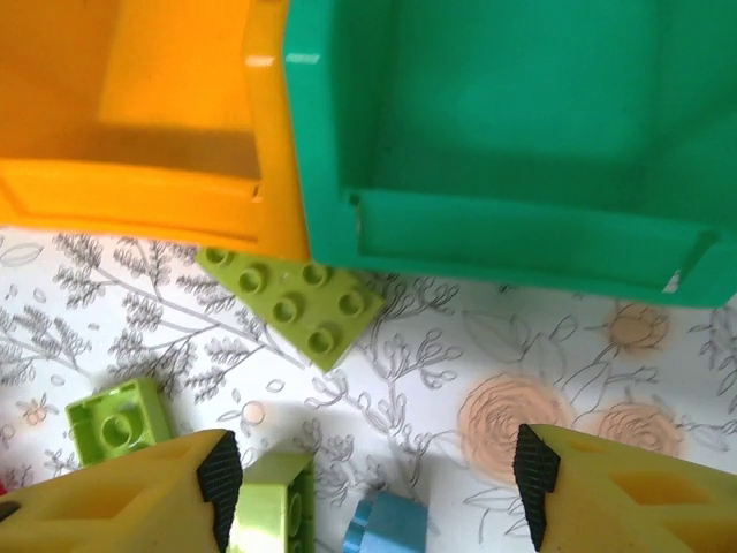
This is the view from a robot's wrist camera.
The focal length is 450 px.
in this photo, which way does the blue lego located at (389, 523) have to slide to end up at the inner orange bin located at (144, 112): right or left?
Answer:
Left
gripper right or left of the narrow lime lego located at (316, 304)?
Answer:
Right
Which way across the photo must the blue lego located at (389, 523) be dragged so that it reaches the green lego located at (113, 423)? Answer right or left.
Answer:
Left
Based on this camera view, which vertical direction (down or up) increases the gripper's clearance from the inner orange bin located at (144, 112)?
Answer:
Down
